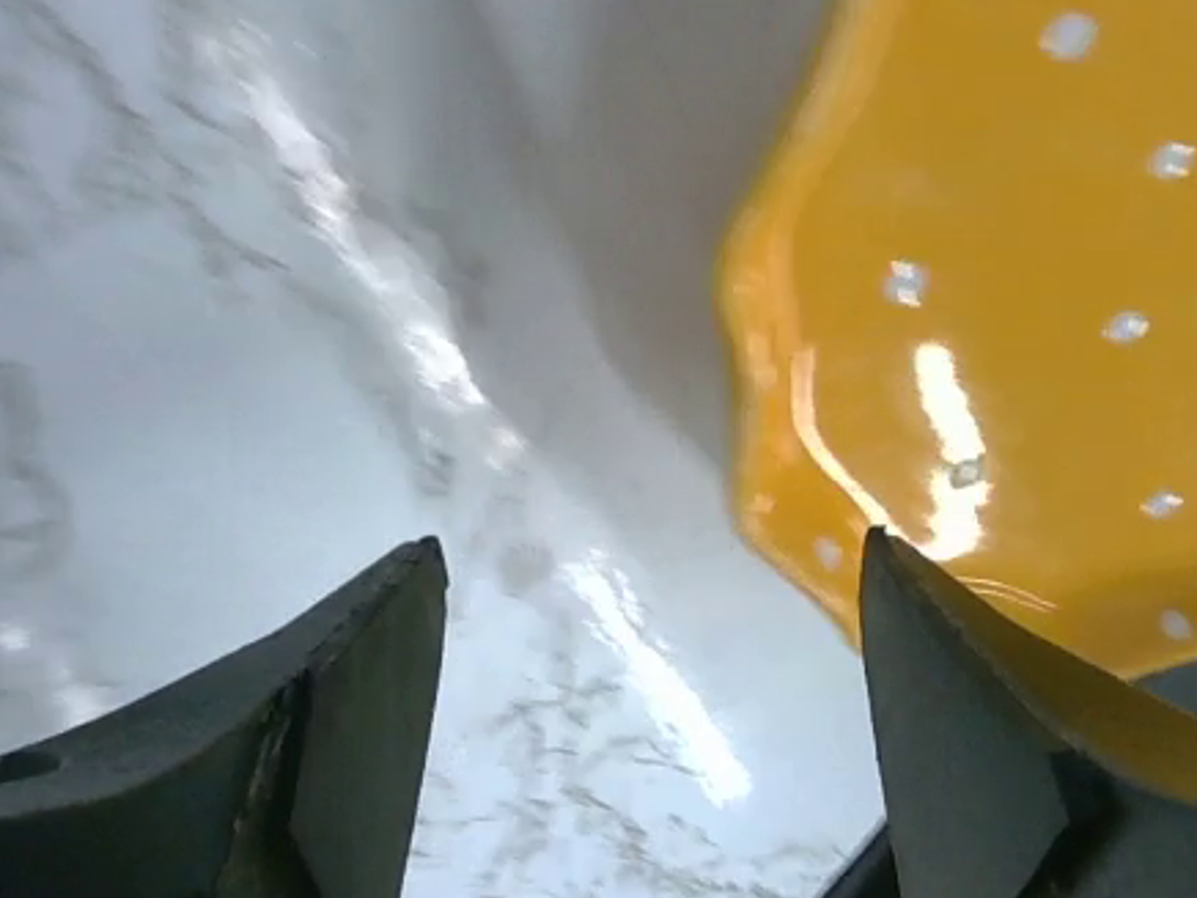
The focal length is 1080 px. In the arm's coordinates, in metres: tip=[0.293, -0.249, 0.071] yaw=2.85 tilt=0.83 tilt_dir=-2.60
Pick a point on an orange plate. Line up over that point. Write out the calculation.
Orange plate: at (1094, 314)
Going straight down, the gripper lands at: (436, 441)
Gap right in the image ≈ 0.100 m
Gap up in the image ≈ 0.024 m
Image right, in the arm's axes = (cos(yaw), sin(yaw)) = (cos(2.85), sin(2.85)) = (-0.958, 0.287)
Image up, in the arm's axes = (-sin(yaw), cos(yaw)) = (-0.287, -0.958)
Move = gap right × image right + gap up × image up = 0.100 × (-0.958, 0.287) + 0.024 × (-0.287, -0.958) = (-0.103, 0.006) m
New position = tip + move = (0.293, -0.249) + (-0.103, 0.006) = (0.190, -0.243) m
Length of the move = √((-0.103)² + 0.006²) = 0.103 m
Lined up before moving (within 0.02 m)? 0.103 ≥ 0.02, so no
